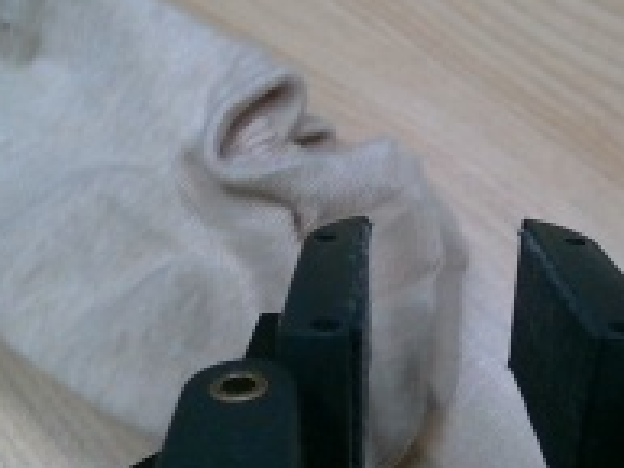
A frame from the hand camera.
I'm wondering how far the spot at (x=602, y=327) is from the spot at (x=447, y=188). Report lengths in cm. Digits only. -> 9.5
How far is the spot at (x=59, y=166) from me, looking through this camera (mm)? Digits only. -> 169
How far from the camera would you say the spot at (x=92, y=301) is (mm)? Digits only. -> 137
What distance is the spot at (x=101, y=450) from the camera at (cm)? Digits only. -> 13.1
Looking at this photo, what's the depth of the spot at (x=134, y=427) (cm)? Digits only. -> 12.3
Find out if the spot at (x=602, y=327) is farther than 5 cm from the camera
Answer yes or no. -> yes
